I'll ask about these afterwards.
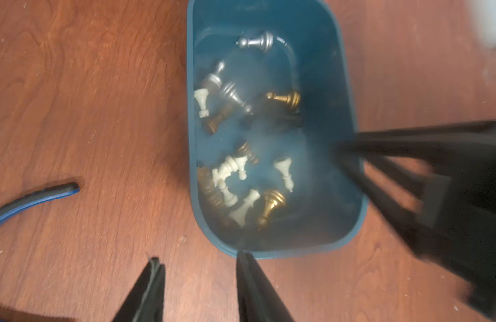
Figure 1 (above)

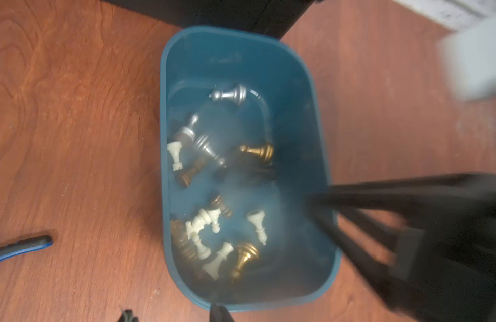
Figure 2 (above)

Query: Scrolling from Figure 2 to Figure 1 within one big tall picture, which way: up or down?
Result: Down
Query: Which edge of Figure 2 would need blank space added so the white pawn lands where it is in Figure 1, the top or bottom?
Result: Bottom
